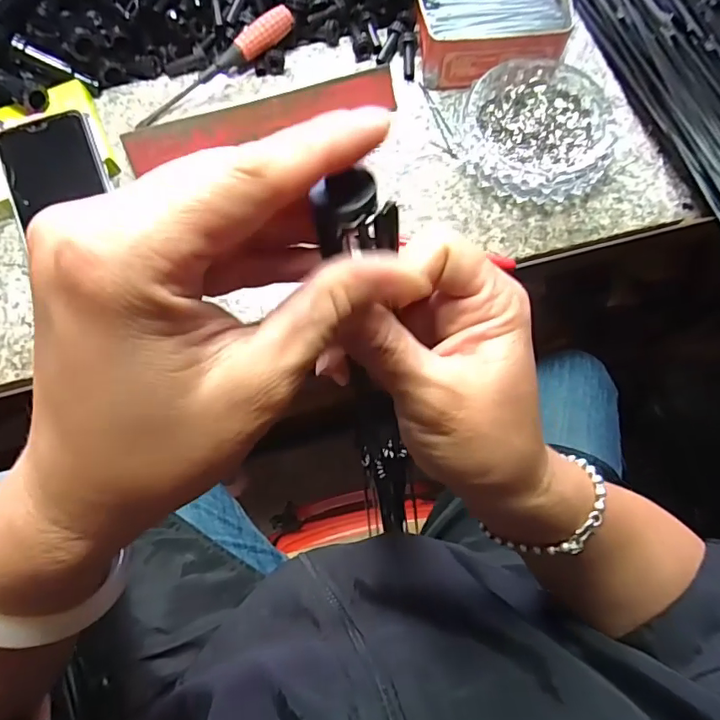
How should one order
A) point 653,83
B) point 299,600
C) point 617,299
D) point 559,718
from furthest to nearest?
point 617,299
point 653,83
point 299,600
point 559,718

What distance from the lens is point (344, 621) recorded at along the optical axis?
0.359 metres

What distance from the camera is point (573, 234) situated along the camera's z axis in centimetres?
39.9

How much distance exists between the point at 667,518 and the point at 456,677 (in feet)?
0.459

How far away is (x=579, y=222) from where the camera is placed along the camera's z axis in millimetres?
403

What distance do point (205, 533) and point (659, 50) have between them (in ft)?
2.013

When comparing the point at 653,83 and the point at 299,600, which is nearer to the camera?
the point at 299,600

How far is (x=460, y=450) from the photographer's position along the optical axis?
0.177 metres

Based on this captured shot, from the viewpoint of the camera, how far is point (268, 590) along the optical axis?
420 millimetres

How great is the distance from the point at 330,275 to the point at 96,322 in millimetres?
58

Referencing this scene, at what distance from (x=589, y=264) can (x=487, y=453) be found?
103.9 cm

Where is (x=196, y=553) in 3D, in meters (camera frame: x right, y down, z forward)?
(-0.152, 0.179, 0.458)

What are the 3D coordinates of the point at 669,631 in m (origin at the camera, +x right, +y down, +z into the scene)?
(0.154, 0.135, 0.253)

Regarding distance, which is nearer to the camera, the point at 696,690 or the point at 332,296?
the point at 332,296

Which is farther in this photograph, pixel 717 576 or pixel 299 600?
pixel 299 600

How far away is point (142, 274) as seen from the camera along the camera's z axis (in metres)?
0.102

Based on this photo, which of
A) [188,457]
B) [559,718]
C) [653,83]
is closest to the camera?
[188,457]

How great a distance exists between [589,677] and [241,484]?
779 millimetres

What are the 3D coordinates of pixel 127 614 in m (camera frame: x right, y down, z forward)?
(-0.210, 0.229, 0.446)

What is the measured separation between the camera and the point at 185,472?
121mm

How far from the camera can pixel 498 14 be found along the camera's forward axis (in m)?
0.414

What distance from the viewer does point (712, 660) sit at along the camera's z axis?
24.5cm

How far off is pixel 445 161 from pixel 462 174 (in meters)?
0.019
